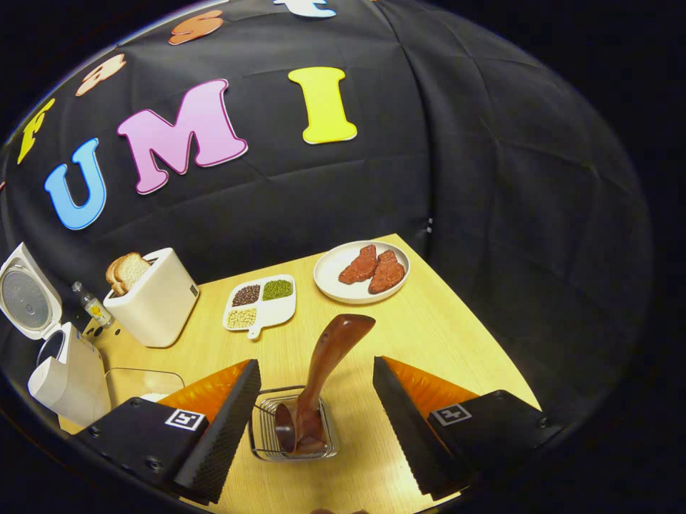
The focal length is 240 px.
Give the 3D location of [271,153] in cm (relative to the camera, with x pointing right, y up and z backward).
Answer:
(-18.3, 32.0, -54.1)

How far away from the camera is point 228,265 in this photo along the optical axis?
65.2 cm

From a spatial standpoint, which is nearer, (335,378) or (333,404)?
(333,404)

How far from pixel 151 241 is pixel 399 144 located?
854 millimetres

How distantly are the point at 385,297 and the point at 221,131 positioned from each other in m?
0.606

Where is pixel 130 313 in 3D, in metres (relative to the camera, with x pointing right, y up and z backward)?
(-0.391, -0.120, -0.274)

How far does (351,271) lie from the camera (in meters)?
0.461

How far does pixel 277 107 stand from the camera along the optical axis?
0.477 meters

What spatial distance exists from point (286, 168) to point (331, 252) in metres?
0.296

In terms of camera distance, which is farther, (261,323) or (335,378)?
(261,323)

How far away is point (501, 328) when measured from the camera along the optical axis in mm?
671

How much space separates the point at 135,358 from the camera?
306mm

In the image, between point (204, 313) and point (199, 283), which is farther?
point (199, 283)

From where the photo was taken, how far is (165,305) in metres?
0.356

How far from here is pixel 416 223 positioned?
818 mm

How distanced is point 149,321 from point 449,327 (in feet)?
1.748

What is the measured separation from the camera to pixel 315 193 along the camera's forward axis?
0.640m

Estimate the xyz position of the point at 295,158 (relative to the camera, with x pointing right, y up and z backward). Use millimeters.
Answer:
(-122, 311, -568)

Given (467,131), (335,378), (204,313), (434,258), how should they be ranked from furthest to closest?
(434,258) > (467,131) > (204,313) > (335,378)

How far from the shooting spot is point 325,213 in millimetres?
681

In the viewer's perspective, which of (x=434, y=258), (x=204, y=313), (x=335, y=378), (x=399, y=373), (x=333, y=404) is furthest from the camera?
(x=434, y=258)

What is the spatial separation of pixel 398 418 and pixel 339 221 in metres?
0.664

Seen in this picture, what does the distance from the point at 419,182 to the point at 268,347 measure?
729 millimetres
